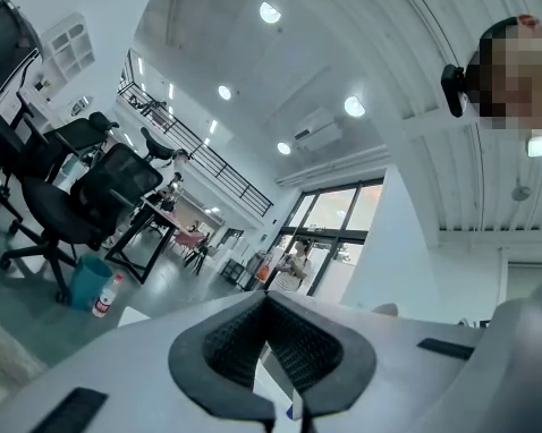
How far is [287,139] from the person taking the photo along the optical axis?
6002mm

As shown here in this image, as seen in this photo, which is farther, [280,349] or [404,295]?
[404,295]

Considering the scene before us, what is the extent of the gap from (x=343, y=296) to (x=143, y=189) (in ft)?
11.356

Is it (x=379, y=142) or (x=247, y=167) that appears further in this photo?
(x=247, y=167)

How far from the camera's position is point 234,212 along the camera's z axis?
662.0 centimetres

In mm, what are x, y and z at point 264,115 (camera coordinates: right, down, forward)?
(-203, -3682, 5633)

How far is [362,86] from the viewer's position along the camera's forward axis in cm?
113.0

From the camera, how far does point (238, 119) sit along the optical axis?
6.109 metres

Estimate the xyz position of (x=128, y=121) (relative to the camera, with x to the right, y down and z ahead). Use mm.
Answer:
(-4866, -3221, 4318)

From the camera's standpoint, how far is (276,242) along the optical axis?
6198mm

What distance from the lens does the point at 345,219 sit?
462.2 cm

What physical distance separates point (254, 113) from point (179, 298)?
6.238m

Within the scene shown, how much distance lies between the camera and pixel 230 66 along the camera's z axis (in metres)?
4.409

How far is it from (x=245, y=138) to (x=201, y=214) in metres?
3.556

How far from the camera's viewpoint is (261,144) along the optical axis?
665.6 centimetres

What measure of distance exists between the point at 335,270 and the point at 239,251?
334.1 centimetres

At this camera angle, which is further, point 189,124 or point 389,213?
point 189,124

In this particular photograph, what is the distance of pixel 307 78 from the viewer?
13.140ft

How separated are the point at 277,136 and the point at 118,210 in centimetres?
610.8

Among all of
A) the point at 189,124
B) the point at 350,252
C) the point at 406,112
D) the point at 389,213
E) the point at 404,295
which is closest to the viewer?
the point at 406,112

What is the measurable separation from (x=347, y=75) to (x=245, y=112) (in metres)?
5.835

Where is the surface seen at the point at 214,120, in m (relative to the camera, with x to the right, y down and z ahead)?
(-2.219, -3.822, 6.054)

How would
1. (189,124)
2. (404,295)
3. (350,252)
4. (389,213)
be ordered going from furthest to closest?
(189,124), (350,252), (389,213), (404,295)
